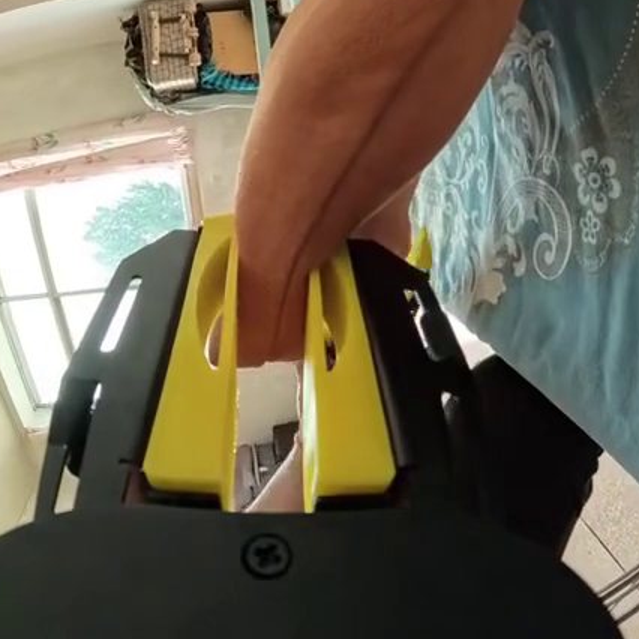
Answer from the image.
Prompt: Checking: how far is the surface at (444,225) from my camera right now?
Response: 51.6 centimetres

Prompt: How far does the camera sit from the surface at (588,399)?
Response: 32.0 centimetres

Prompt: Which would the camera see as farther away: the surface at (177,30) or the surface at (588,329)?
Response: the surface at (177,30)

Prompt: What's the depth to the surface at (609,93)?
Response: 22.7 centimetres

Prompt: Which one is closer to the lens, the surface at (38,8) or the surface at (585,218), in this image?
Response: the surface at (585,218)

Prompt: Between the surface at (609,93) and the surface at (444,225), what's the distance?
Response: 29.5 centimetres

